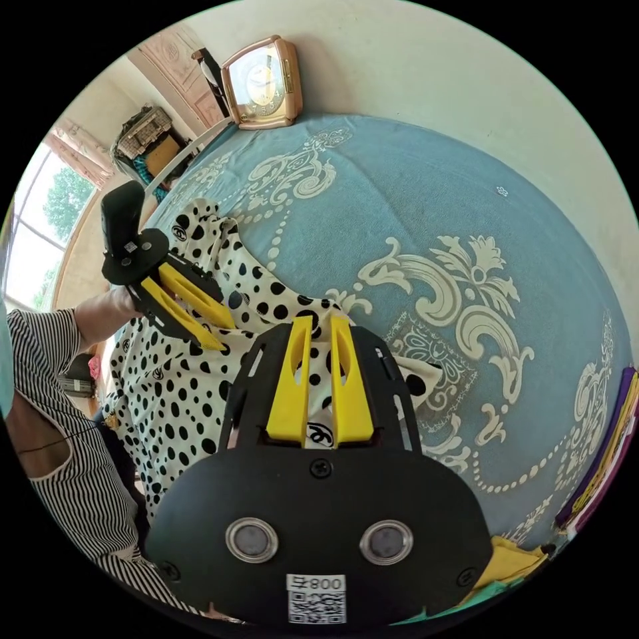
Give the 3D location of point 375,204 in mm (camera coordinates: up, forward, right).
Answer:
(189, 250, 86)

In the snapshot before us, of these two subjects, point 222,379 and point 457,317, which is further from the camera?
point 222,379

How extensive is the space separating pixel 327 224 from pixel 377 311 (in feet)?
0.52

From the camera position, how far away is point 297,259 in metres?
0.27

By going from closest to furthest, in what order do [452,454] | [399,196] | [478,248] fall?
1. [452,454]
2. [478,248]
3. [399,196]

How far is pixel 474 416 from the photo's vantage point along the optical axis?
159mm

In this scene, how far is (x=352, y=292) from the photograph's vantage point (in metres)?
0.23

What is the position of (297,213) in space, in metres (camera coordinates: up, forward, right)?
(0.195, 0.289, -0.040)

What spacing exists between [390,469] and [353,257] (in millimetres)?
242

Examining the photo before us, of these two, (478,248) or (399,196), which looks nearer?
(478,248)

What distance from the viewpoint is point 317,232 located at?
26.8 cm

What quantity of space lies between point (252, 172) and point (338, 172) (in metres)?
0.26

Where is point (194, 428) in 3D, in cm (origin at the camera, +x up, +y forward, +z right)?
(-17.8, 24.6, -21.7)

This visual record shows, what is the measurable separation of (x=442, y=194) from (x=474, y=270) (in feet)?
0.48

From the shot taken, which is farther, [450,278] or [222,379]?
[222,379]

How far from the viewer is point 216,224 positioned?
1.014 feet

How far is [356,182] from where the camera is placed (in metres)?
0.27

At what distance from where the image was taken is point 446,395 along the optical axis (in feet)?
0.58

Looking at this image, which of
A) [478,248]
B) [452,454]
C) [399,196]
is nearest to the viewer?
[452,454]

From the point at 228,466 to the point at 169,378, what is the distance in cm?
35.9

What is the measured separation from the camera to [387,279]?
0.733ft

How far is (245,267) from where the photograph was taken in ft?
0.93

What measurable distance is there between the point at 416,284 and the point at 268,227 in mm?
262
